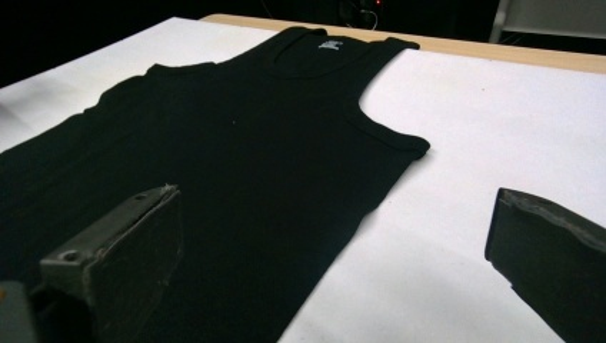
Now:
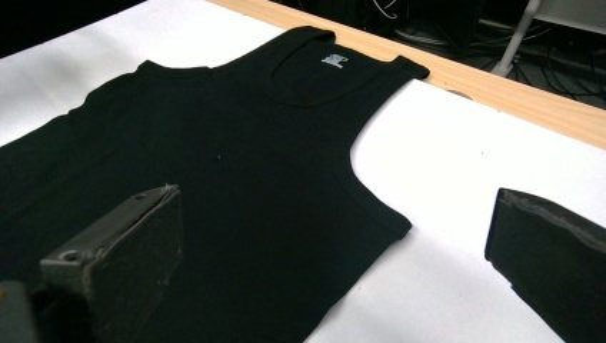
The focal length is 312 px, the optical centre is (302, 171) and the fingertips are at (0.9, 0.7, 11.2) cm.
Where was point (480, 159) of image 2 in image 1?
[482, 93]
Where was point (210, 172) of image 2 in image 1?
[227, 134]
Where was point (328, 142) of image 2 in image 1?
[336, 98]
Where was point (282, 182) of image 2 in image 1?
[297, 131]
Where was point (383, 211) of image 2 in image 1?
[399, 138]
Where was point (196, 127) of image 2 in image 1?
[208, 105]
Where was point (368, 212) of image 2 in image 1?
[384, 141]
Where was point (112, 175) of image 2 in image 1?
[130, 149]
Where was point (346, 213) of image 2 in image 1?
[364, 145]
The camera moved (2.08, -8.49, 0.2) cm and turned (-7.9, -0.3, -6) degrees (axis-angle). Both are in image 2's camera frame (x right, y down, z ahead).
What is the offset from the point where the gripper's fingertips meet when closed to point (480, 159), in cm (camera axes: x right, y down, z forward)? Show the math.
Same point in image 1: (482, 93)
Lens distortion: small
With the camera's turn undone = (482, 93) rotated by (7.9, 0.3, 6) degrees = (502, 66)
Disparity in y = 66 - 159 = -93 px
Pixels from centre = 66 - 171 = -105 px
Depth = (focal length * move down - pixels from centre * move ahead) / disparity = (312 * (-8.49) - (-105) * 0.2) / (-93) = (-2648.88 - (-21)) / (-93) = -2627.88 / (-93) = 28.3 cm
Right of the camera: about 16.3 cm
Down from the camera: about -1.1 cm
Offset = (right, down, depth) - fingertips = (16.3, -1.1, 28.3) - (0.9, 0.7, 11.2) = (15.4, -1.8, 17.1) cm
Between the fingers? no
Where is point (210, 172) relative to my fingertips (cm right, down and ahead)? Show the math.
Same point in image 1: (227, 134)
Lens distortion: small
With the camera's turn undone = (227, 134) rotated by (7.9, 0.3, 6) degrees = (233, 82)
Disparity in y = 82 - 172 = -90 px
Pixels from centre = 82 - 171 = -89 px
Depth = (focal length * move down - pixels from centre * move ahead) / disparity = (312 * (-8.49) - (-89) * 0.2) / (-90) = (-2648.88 - (-17.8)) / (-90) = -2631.08 / (-90) = 29.2 cm
Right of the camera = (x - centre x) * depth / focal length = (210 - 302) * 29.2 / 312 = -8.6 cm
Down from the camera = (y - centre y) * depth / focal length = (172 - 171) * 29.2 / 312 = 0.1 cm
Offset = (right, down, depth) - fingertips = (-8.6, 0.1, 29.2) - (0.9, 0.7, 11.2) = (-9.5, -0.6, 18.0) cm
Between the fingers? no
